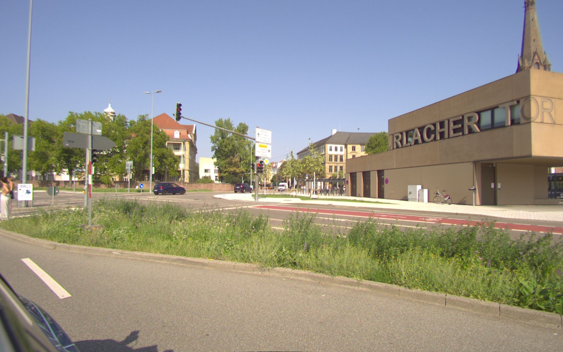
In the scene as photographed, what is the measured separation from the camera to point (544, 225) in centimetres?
1056

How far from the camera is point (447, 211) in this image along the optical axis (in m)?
16.0

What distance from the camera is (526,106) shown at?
52.4 feet

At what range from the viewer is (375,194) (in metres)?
30.2

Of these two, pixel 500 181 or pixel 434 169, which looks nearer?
pixel 500 181

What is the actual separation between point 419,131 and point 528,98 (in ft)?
28.6

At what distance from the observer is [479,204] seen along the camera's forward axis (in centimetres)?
1897

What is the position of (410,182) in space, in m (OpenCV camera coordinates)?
(11.42, 0.62, 25.00)

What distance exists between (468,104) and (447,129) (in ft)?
7.50

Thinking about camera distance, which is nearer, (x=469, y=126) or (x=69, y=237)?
(x=69, y=237)

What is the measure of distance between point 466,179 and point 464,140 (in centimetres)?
250

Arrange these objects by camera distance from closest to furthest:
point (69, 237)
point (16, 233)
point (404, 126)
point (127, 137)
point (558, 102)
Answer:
point (69, 237)
point (16, 233)
point (558, 102)
point (404, 126)
point (127, 137)

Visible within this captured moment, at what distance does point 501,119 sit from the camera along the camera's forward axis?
17734 millimetres

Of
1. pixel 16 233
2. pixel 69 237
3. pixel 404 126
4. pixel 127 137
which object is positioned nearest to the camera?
pixel 69 237

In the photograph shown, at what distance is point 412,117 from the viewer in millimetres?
24900

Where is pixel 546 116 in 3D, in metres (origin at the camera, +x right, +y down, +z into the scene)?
(14.70, -3.12, 15.98)

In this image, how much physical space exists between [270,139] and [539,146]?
18.0m

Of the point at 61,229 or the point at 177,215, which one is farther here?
the point at 177,215

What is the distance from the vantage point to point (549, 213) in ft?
49.4

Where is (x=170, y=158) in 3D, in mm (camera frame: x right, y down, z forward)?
(-28769, -4209, 78765)

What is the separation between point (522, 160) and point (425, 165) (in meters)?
6.63

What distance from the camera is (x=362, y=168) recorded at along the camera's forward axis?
108ft

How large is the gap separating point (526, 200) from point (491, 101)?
295 inches
